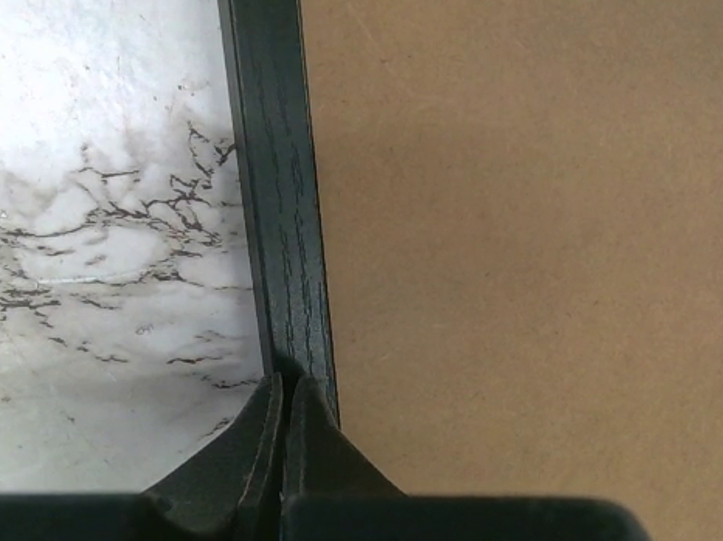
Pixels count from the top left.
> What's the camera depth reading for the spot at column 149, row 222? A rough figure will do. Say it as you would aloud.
Six inches.
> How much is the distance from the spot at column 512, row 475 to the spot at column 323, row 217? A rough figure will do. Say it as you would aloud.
Four inches.
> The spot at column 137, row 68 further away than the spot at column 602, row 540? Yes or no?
Yes.
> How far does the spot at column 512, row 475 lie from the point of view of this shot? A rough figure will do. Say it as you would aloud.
Seven inches.
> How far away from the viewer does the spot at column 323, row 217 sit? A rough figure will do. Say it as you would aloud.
Six inches.
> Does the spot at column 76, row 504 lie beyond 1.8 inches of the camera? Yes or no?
No.
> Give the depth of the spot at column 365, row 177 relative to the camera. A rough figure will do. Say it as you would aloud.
Six inches.
